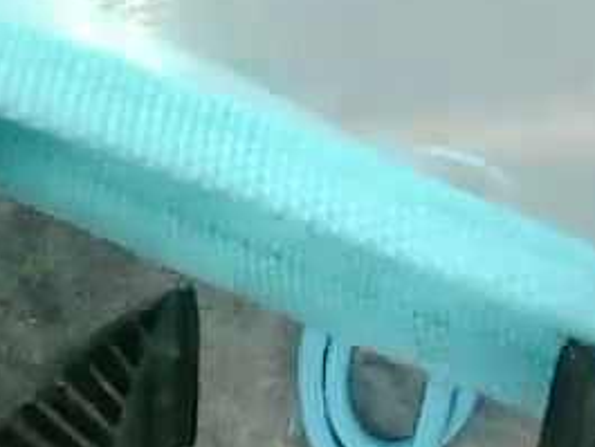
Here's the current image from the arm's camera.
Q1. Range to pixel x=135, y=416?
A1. 10.7 cm

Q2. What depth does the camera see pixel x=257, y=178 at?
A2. 11.2 cm

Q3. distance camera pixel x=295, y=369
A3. 23.0 cm

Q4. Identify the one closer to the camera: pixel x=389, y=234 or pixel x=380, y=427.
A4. Pixel x=389, y=234

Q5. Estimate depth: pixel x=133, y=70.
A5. 12.1 cm

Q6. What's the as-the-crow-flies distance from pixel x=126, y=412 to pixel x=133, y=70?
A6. 4.1 cm

